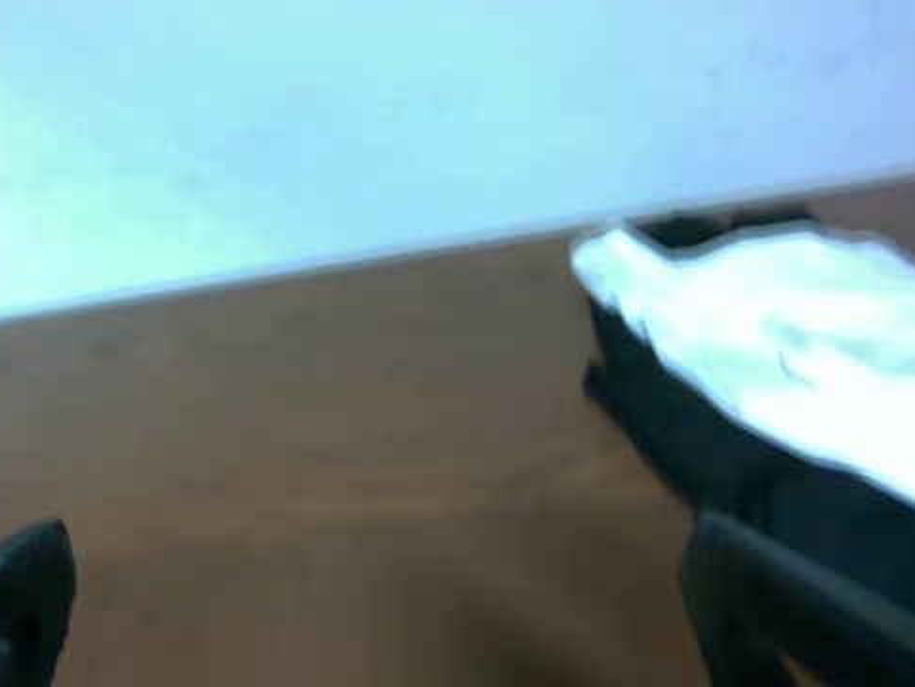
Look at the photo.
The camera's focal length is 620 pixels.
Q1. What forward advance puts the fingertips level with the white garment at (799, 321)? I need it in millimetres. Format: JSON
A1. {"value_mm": 311}

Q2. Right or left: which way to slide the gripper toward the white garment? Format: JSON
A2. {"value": "right"}

